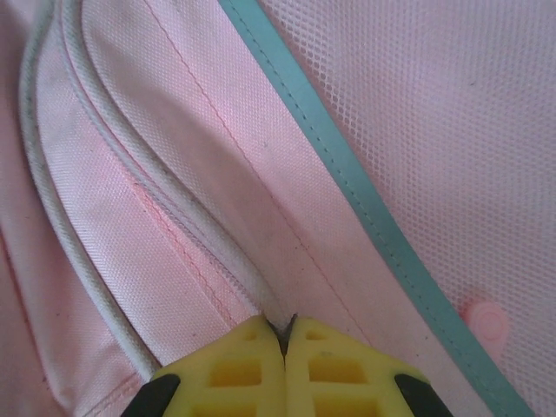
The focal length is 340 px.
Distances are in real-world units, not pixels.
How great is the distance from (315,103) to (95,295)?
0.08m

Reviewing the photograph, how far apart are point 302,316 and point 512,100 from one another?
0.292 ft

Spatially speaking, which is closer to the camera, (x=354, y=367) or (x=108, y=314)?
(x=354, y=367)

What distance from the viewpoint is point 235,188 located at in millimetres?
95

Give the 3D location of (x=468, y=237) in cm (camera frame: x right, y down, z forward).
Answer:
(5.7, 0.8, 10.1)

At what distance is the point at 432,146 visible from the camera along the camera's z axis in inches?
4.03

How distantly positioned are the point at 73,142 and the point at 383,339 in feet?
0.35

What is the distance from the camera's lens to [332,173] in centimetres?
9.8

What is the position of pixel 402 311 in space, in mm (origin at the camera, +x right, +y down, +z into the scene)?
(36, 29, 98)

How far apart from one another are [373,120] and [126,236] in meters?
0.08

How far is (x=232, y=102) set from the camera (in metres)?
0.10

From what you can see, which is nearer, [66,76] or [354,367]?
[354,367]

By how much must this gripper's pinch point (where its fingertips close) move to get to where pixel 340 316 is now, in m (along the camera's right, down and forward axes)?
(0.016, -0.005, 0.005)

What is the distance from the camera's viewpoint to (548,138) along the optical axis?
10.4 cm

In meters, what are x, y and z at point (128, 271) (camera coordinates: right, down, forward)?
(-0.042, 0.017, 0.096)

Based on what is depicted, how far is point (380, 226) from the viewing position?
0.10 meters

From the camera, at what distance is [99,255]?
0.10 m

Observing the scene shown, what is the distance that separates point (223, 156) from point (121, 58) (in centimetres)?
3.8

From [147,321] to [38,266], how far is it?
3.8 centimetres

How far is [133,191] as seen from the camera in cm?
9.4

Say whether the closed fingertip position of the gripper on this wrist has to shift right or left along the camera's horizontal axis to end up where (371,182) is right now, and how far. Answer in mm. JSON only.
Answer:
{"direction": "right", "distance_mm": 25}

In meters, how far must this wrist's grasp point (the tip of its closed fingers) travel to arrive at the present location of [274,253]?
0.02

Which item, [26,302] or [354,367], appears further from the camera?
[26,302]

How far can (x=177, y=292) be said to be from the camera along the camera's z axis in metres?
0.10
